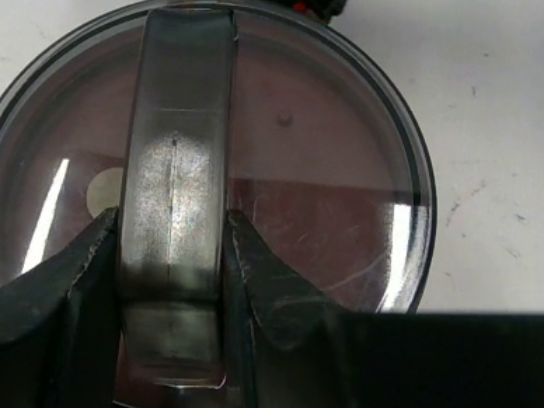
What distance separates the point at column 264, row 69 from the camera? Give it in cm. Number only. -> 17.3
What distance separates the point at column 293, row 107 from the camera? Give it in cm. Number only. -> 17.2
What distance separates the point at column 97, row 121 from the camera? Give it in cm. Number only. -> 17.2
